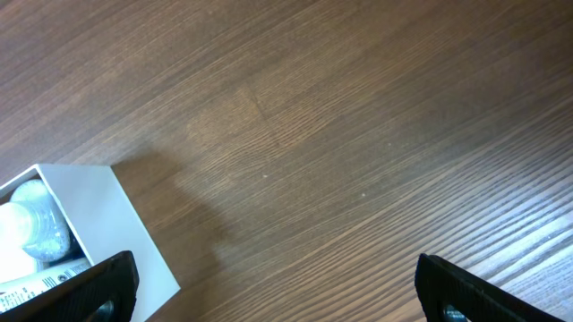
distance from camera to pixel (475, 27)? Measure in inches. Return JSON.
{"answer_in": 13.6}
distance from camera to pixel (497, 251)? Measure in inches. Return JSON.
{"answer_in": 13.1}
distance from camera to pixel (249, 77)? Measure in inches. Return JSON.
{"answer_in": 14.5}
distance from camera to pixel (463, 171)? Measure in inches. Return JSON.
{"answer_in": 13.4}
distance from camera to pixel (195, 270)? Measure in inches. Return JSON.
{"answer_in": 14.3}
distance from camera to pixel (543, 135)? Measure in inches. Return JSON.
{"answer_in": 13.2}
